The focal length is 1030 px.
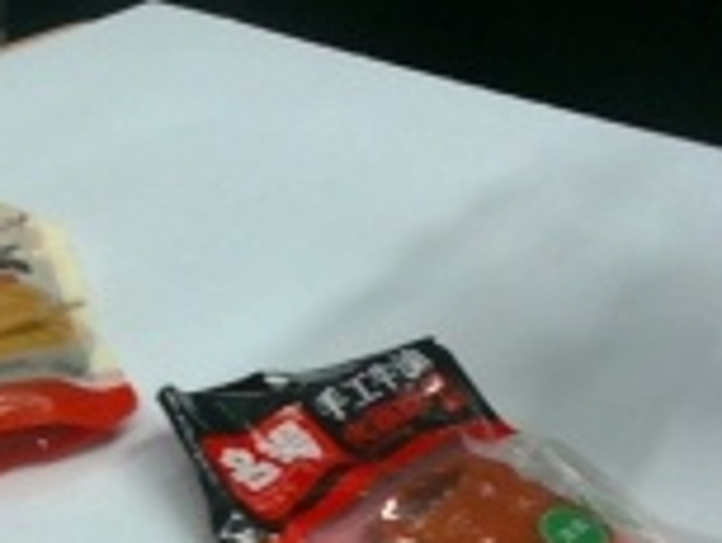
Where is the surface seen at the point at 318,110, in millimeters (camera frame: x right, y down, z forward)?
(-25, -88, 567)

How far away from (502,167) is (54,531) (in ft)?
1.03

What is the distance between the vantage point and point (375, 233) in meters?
0.45

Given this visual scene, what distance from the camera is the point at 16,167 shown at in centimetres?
47.4

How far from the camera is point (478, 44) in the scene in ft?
4.01

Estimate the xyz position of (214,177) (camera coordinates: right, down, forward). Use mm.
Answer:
(-70, -45, 483)

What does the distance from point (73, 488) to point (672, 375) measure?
214 mm

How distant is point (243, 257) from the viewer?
422 millimetres

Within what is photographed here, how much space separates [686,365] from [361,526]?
6.56 inches

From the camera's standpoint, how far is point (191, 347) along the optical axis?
1.193ft

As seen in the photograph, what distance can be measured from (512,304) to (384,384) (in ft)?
0.32

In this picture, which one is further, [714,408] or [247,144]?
[247,144]

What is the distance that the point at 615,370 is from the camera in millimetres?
379

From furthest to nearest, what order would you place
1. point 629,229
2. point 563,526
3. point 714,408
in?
point 629,229, point 714,408, point 563,526

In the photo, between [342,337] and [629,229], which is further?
[629,229]

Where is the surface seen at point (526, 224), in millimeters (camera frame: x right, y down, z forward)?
(73, -21, 470)

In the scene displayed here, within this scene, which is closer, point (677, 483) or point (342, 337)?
point (677, 483)

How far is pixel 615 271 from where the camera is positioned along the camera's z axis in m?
0.44

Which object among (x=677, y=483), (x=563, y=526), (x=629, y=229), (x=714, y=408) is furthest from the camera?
(x=629, y=229)

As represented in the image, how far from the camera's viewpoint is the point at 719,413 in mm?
362

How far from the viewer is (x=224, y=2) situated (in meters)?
1.44

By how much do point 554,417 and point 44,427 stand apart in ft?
0.55

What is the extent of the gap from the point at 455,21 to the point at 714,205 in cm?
77.1
